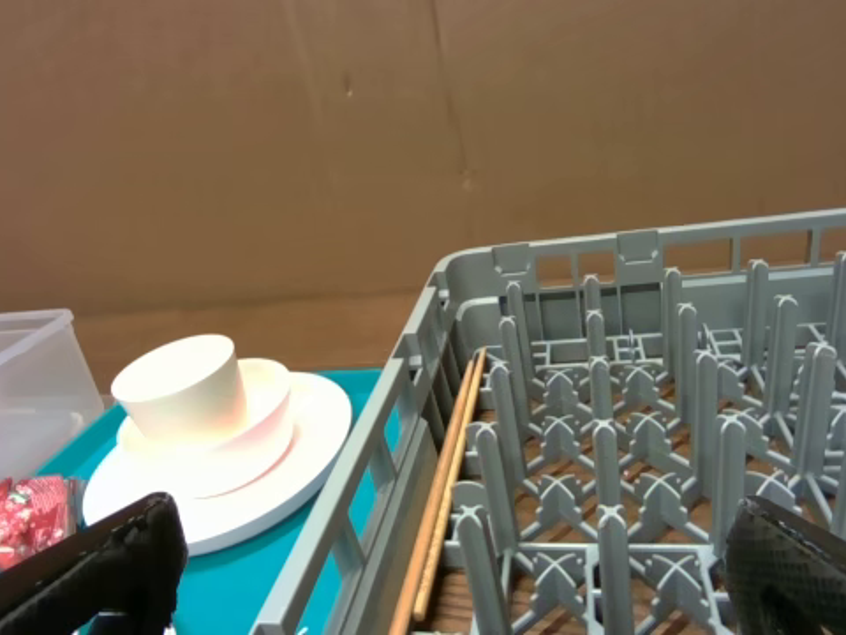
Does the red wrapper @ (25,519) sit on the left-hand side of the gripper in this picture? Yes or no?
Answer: Yes.
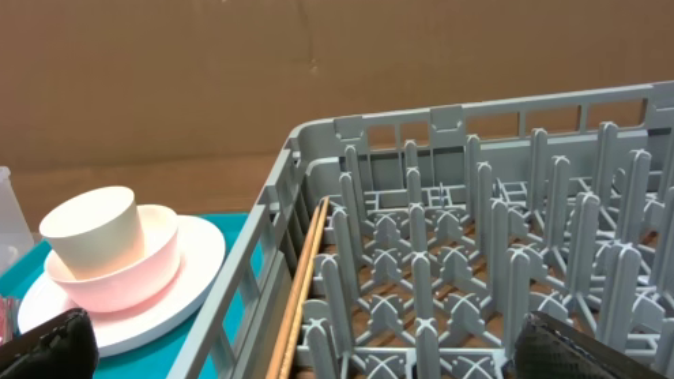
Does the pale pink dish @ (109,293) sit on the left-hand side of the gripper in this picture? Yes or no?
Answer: Yes.
